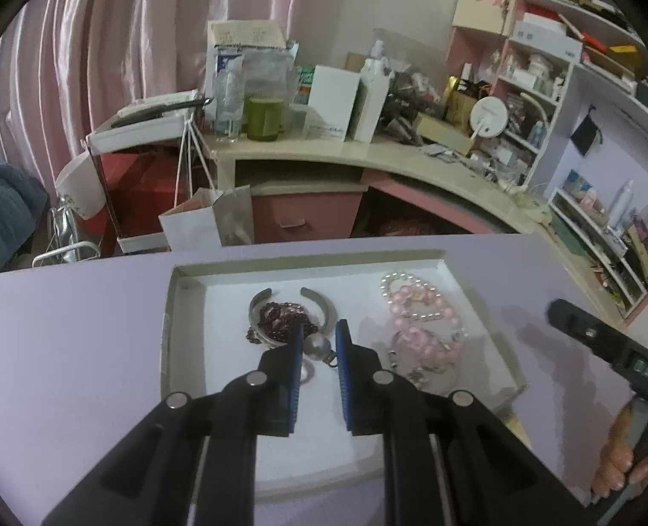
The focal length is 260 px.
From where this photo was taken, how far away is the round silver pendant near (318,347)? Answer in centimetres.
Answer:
11.8 cm
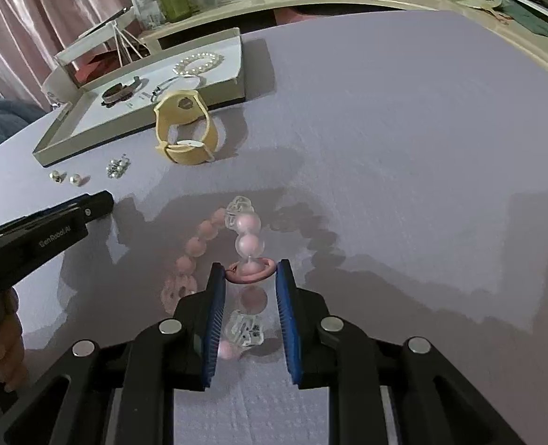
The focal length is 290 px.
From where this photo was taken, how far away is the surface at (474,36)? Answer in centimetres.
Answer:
29.7 cm
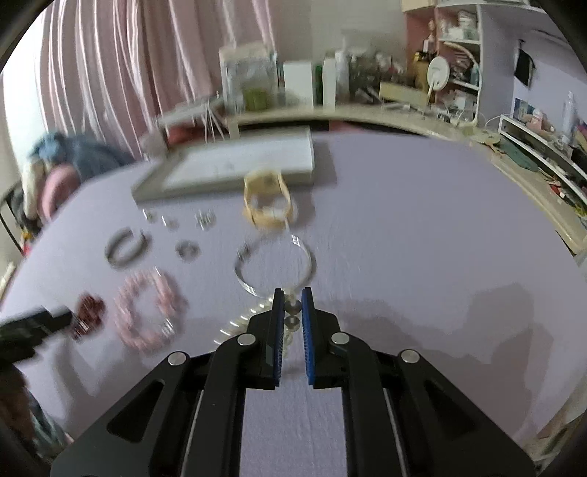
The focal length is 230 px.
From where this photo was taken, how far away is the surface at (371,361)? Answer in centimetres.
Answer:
6.3 cm
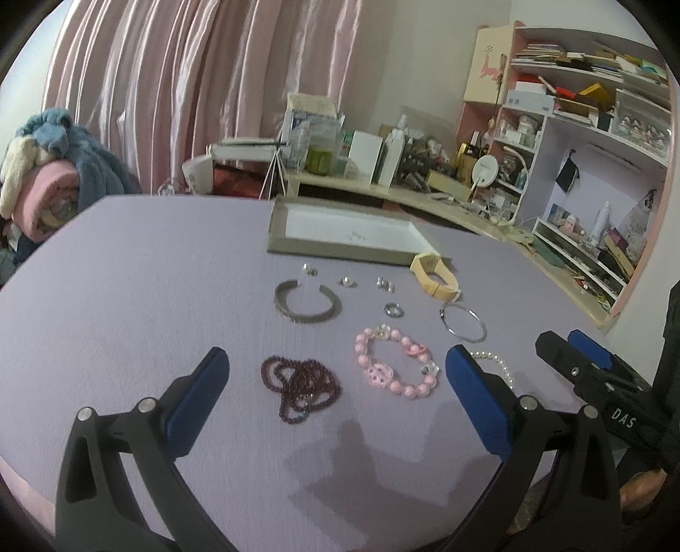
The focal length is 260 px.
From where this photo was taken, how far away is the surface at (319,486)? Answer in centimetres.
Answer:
12.8 cm
